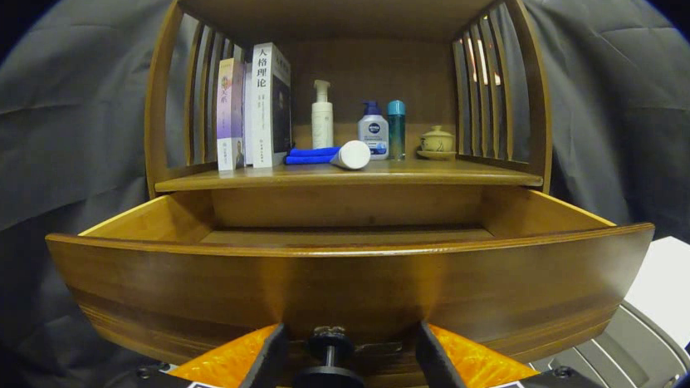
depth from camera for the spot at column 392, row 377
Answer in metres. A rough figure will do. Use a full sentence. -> Relative to the camera, the spot at column 392, row 377 sits at a depth of 0.14 m.
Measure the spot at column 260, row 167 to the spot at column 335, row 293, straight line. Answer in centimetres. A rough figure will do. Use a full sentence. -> Measured point to point, the spot at column 260, row 167 and the spot at column 335, row 293 are 36 cm apart.
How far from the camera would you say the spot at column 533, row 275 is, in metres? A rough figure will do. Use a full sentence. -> The z-distance from the camera to the spot at column 533, row 275 is 0.13 m.
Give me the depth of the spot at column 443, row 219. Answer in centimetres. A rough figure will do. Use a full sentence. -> Along the camera's viewing axis, the spot at column 443, row 219 is 45 cm out.
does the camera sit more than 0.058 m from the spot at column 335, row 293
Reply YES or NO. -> YES
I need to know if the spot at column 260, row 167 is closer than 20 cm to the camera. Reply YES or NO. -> NO
